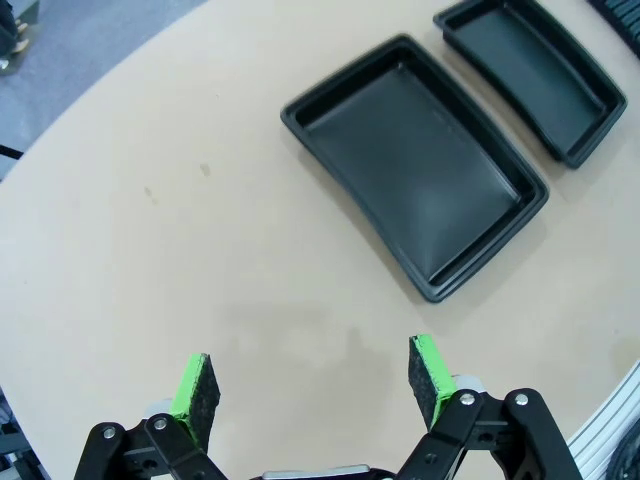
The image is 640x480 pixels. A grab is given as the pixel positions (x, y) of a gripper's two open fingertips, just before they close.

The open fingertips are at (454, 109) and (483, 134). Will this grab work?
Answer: No

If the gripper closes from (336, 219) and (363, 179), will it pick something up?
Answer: Yes

